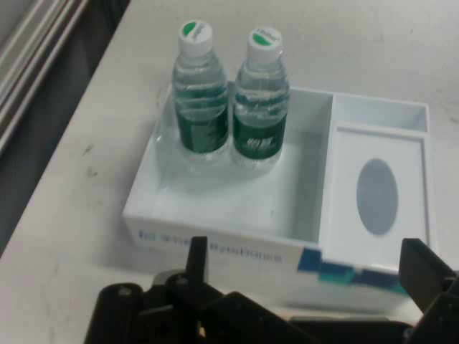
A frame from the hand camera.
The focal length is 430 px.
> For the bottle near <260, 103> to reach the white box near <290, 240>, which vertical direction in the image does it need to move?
down
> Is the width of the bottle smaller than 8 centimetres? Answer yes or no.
Yes
